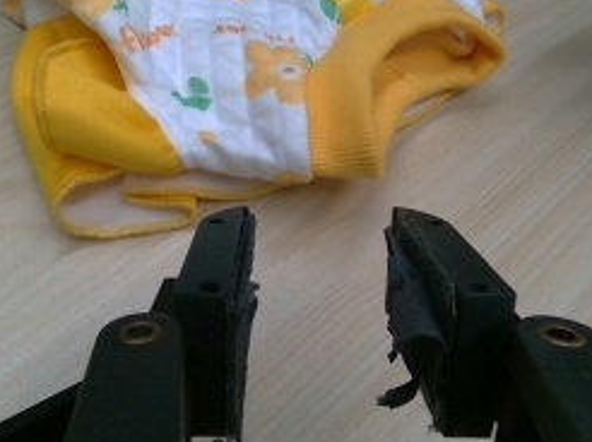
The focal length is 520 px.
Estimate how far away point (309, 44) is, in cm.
18.6
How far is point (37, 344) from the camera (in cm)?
14.0
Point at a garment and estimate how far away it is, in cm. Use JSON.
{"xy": [215, 87], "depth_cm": 16.8}
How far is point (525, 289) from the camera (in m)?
0.177
